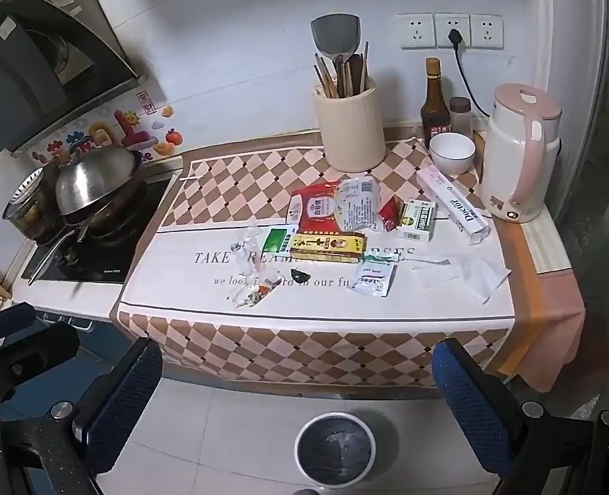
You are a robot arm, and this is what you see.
Any idea how far the white-rimmed bin located at (335, 449) is from the long Doctor box located at (454, 204)? approximately 93.1 centimetres
Which is more close to camera, point (204, 454) or the long Doctor box located at (454, 204)? the long Doctor box located at (454, 204)
What depth does the camera see the small sachet located at (371, 281) at? approximately 58.1 centimetres
does the yellow box located at (327, 246) exceed 100 centimetres in distance from the camera no
Guess how far the white-rimmed bin located at (335, 449) is from the lens. approximately 100.9 centimetres
In this picture, how far from the camera is the green-white box located at (418, 220)? approximately 63.2 centimetres
Which is closest to the camera between the red snack bag located at (318, 207) and point (156, 436)? the red snack bag located at (318, 207)
Find which of point (21, 243) and point (392, 136) lies farther from the camera. point (21, 243)
